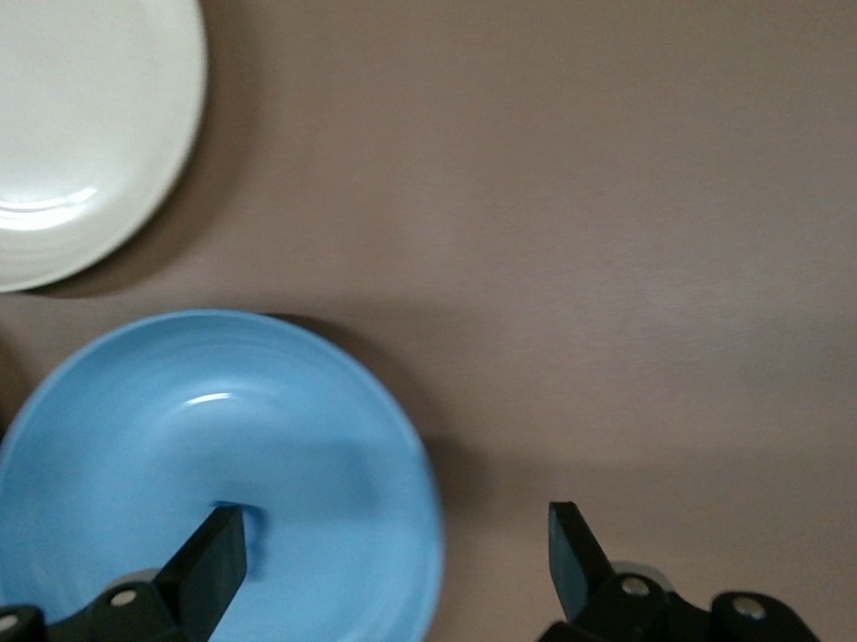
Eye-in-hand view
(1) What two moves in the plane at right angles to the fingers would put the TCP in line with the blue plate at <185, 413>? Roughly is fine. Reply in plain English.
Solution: Go 10 cm left and 1 cm up.
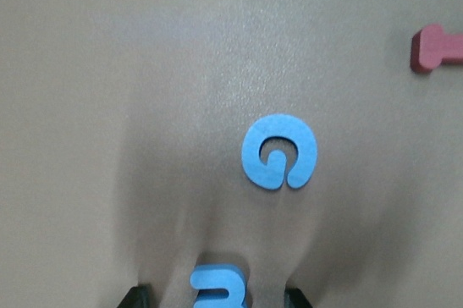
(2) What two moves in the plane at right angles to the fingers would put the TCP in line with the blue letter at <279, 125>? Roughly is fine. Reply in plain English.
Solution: Go 3 cm right and 8 cm up.
